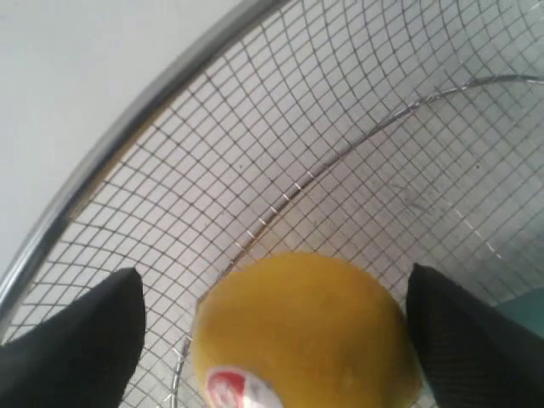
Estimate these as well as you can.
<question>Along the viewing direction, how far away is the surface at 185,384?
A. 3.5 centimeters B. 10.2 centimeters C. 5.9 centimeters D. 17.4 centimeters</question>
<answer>D.</answer>
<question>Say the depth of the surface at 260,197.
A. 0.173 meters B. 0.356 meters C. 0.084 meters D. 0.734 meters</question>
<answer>A.</answer>
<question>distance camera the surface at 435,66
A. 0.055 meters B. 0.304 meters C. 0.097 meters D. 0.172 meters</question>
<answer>D.</answer>
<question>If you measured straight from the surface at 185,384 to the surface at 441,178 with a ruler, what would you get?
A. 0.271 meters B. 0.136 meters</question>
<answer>B.</answer>
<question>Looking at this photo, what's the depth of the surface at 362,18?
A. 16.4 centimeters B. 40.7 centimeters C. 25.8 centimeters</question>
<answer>A.</answer>
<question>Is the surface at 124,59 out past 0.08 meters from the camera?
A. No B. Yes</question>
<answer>B.</answer>
